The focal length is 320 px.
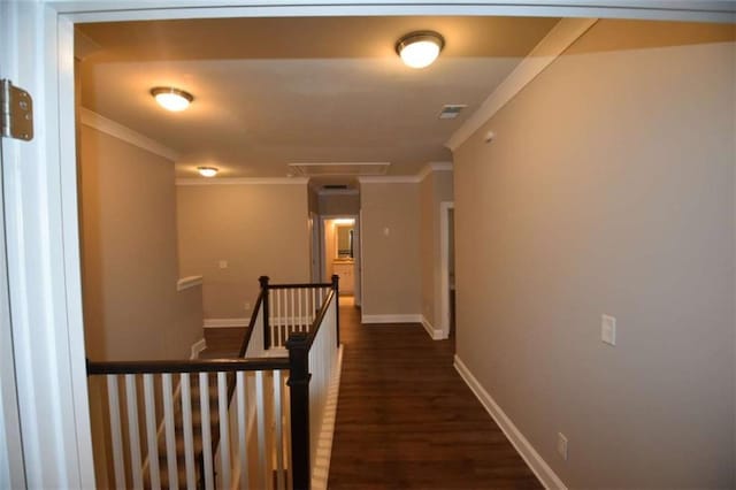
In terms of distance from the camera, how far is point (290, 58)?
1799mm

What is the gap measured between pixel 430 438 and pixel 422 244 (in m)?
3.32

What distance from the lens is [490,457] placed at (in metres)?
2.13

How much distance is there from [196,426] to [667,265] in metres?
3.62

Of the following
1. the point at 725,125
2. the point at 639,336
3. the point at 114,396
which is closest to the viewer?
the point at 725,125

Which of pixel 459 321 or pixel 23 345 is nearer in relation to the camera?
pixel 23 345

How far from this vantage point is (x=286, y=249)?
216 inches

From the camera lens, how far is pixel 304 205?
5.48 m

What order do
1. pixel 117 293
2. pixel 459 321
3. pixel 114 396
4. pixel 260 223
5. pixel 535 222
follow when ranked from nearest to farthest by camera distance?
pixel 114 396, pixel 535 222, pixel 117 293, pixel 459 321, pixel 260 223

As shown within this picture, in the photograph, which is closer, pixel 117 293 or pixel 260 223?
pixel 117 293

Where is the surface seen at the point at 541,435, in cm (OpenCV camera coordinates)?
(105, 115, 192)

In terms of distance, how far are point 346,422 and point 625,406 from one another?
1904 mm

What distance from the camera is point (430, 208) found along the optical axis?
15.3 feet

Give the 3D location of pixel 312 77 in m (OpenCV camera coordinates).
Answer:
(-0.36, -1.07, 2.02)

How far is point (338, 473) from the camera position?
2.02m

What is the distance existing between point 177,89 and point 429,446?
3.03 meters

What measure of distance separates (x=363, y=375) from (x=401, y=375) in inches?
16.0

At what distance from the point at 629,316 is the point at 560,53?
1336 mm

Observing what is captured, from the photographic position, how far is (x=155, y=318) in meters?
3.31

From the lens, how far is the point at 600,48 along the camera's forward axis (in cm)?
138

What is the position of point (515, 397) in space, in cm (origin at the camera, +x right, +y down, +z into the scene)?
(104, 107, 223)

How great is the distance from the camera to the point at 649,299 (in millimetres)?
1182

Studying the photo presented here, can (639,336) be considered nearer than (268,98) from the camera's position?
Yes
